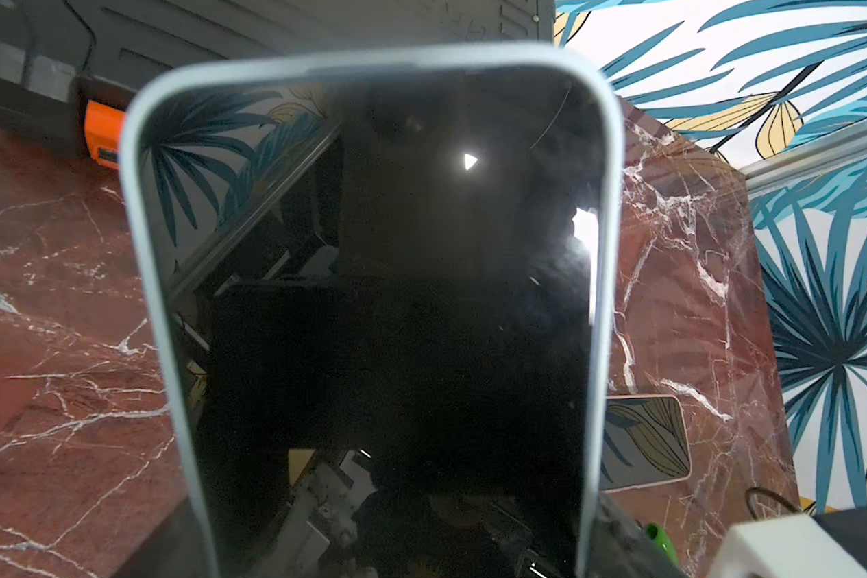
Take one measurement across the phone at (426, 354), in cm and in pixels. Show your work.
Real size: about 7.5 cm
Edges: (170, 405), (611, 319)
Size in pixels = sqrt((611 - 170)^2 + (405 - 319)^2) = 449 px
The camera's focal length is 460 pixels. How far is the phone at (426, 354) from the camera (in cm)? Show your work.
Depth = focal length * real size / size in pixels = 460 * 7.5 / 449 = 7.7 cm
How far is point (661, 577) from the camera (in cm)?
6.9
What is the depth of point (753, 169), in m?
0.722
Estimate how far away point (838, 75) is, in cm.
55.5
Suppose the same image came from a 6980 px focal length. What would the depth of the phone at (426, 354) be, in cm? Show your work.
Depth = focal length * real size / size in pixels = 6980 * 7.5 / 449 = 116.6 cm
